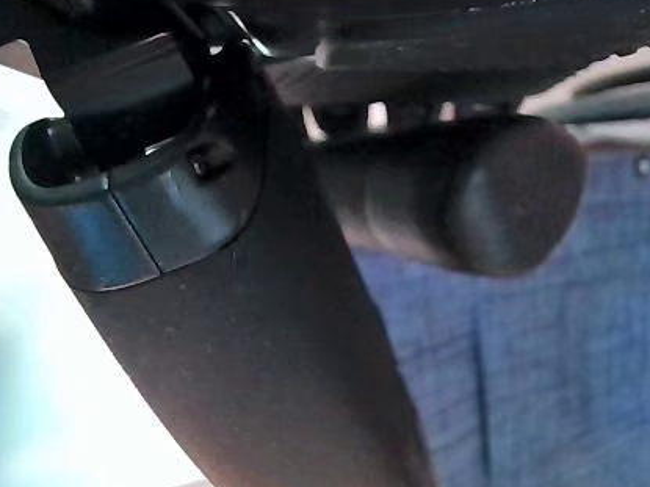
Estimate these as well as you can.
Find the depth of the spot at pixel (x=268, y=356). Report lengths in inches.
Answer:
2.6
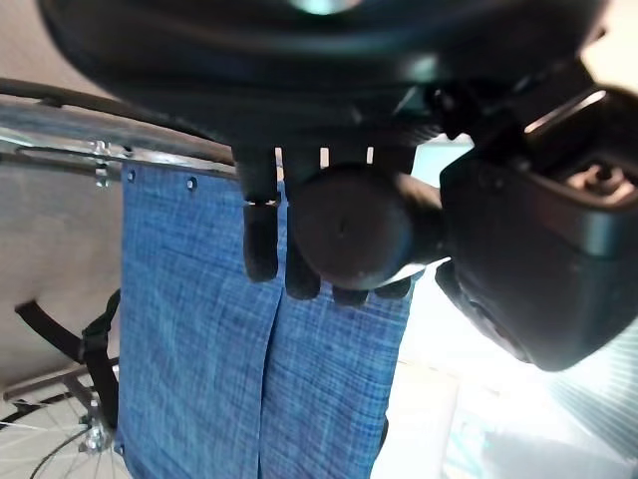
Find the depth of the spot at pixel (x=121, y=22). Report lengths in inches.
Answer:
1.6
